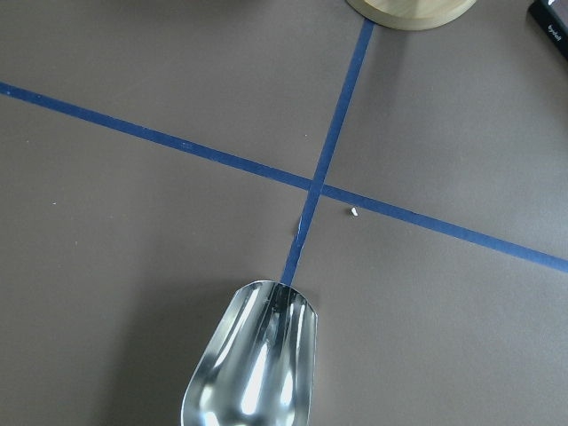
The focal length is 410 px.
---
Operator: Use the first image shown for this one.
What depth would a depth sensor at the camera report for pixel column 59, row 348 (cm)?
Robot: 34.9
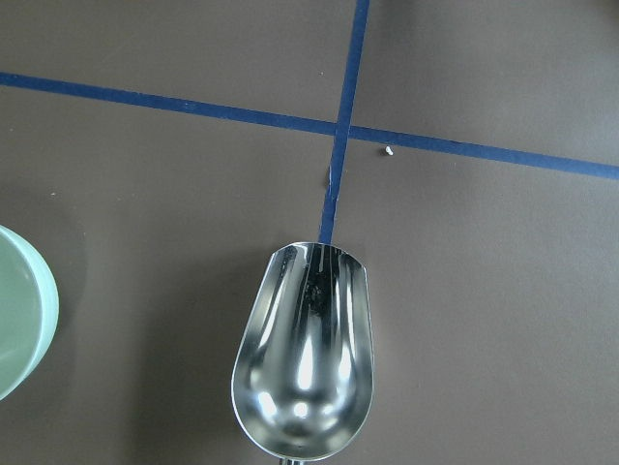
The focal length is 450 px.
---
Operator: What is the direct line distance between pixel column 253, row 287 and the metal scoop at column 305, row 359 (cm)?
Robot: 6.8
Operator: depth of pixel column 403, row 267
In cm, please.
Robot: 34.3
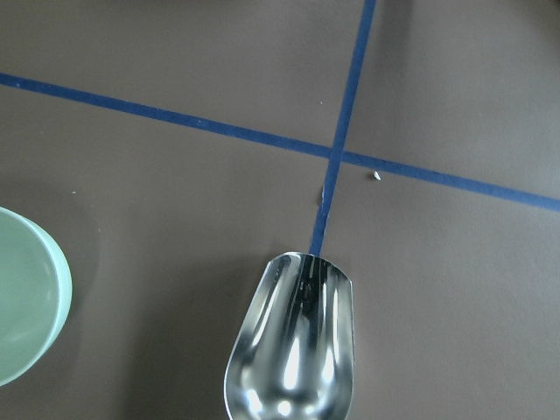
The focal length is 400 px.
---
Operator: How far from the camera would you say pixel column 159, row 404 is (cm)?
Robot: 33.5
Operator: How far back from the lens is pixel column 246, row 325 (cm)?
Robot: 31.6
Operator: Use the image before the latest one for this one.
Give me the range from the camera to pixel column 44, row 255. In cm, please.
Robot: 34.4
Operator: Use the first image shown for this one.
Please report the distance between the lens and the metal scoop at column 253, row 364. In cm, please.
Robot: 32.5
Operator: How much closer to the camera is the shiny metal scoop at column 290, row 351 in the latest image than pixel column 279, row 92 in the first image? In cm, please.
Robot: 5.1
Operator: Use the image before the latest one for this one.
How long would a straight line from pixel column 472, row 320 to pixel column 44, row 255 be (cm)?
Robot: 33.2
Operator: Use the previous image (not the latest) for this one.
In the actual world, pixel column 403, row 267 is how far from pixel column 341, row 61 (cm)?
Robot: 16.6
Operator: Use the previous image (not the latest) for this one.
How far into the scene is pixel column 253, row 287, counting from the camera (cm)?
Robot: 34.3
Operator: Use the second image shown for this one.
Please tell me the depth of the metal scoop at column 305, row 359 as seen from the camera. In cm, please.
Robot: 31.3
